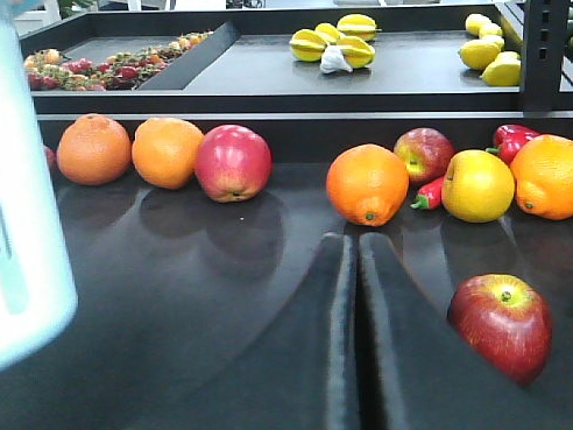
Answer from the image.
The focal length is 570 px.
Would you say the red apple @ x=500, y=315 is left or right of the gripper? right
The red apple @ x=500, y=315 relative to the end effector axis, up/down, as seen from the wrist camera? 20.2 centimeters down
